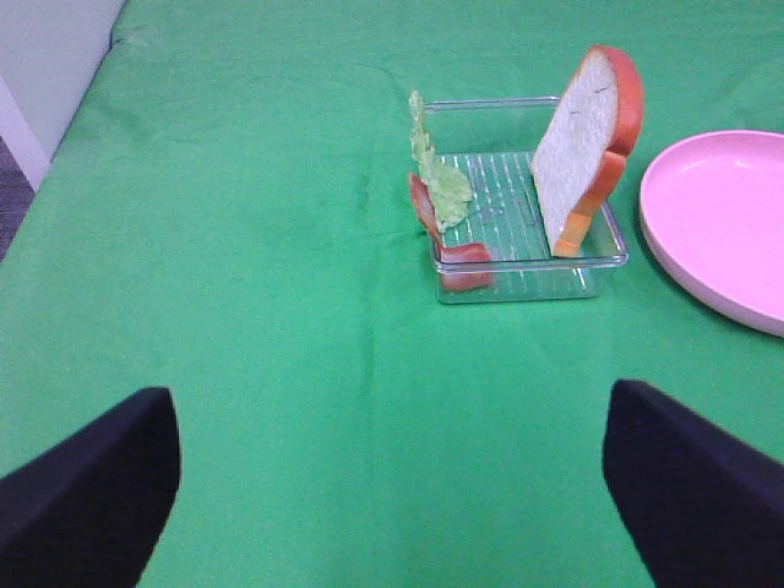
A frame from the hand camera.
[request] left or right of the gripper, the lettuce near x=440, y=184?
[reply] right
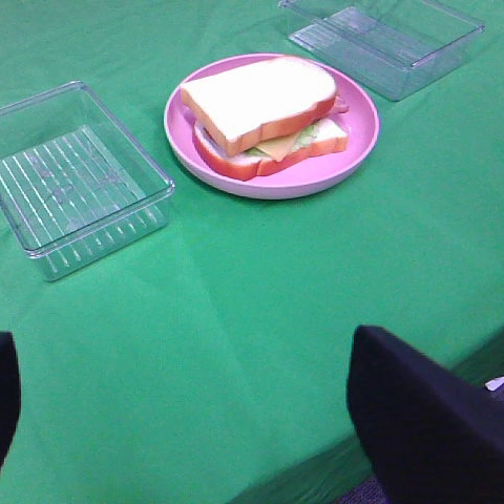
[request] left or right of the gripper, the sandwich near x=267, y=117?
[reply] right
